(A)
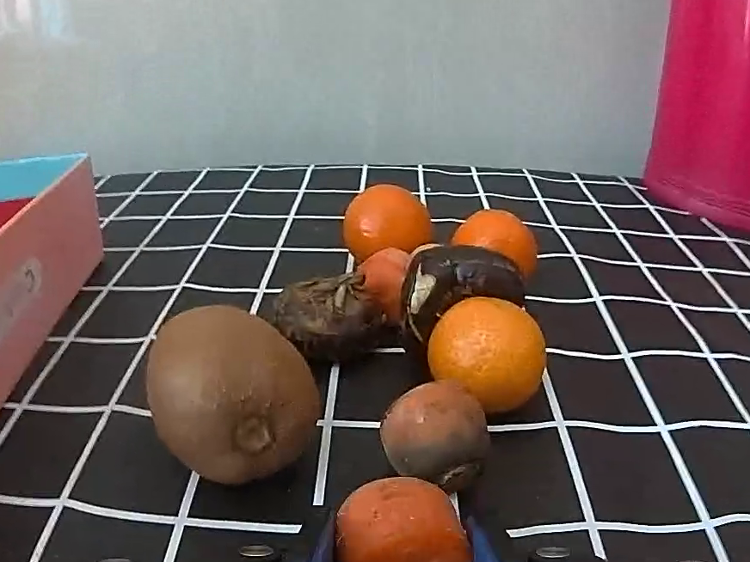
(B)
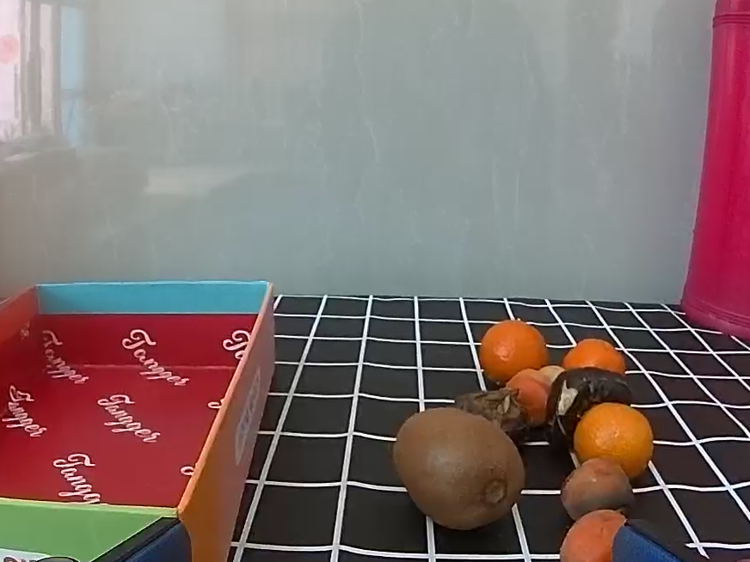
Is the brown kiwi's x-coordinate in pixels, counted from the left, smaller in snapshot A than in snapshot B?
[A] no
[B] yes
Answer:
[B] yes
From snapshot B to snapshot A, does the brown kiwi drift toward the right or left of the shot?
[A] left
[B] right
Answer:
[A] left
